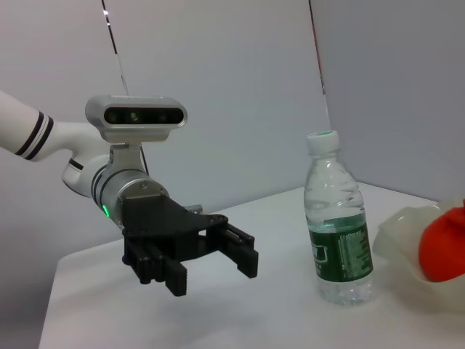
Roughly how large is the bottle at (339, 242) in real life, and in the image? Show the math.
Physical span ≈ 17.8 cm
Edges: (321, 132), (350, 304)
Span in the image = √((350 − 321)² + (304 − 132)²) = 174 px
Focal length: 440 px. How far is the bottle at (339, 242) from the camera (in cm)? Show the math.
Depth = focal length × physical span / span in the image = 440 × 17.8 / 174 = 45.0 cm
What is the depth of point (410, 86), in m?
0.688
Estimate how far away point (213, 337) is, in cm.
44.4
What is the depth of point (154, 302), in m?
0.549
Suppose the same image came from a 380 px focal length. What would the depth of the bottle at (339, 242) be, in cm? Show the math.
Depth = focal length × physical span / span in the image = 380 × 17.8 / 174 = 38.9 cm
